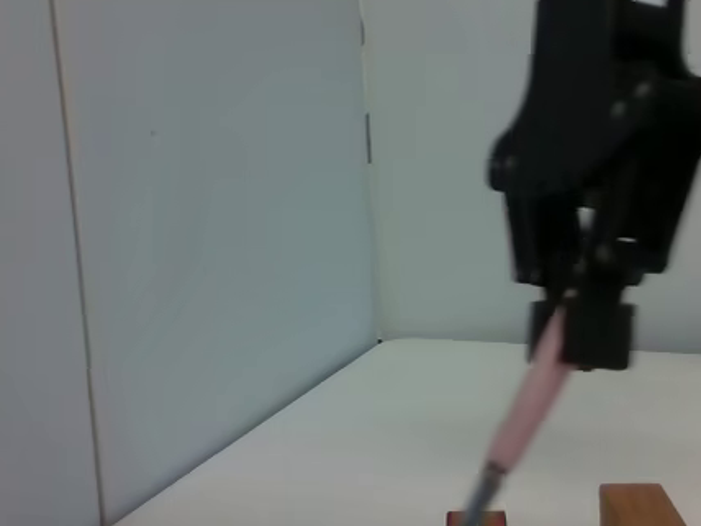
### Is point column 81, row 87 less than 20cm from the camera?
nope

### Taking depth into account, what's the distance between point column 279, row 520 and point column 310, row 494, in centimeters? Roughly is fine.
4cm

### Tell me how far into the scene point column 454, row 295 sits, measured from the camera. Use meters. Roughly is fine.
0.86m

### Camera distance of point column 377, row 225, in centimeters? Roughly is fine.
87cm

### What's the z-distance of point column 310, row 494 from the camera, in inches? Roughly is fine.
22in

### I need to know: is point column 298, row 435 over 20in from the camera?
yep

